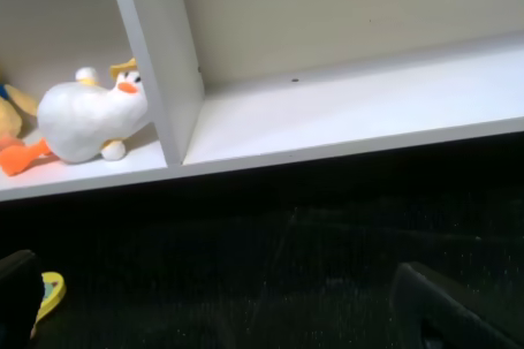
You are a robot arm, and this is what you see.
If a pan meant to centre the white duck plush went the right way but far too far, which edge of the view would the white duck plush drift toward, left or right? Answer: Right.
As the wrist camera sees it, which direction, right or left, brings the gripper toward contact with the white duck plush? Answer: Left.
